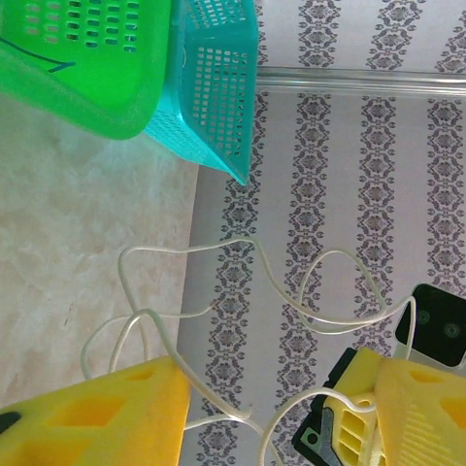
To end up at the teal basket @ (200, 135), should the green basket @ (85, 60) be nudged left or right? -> right
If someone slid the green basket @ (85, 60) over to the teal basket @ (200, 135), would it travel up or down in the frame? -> down
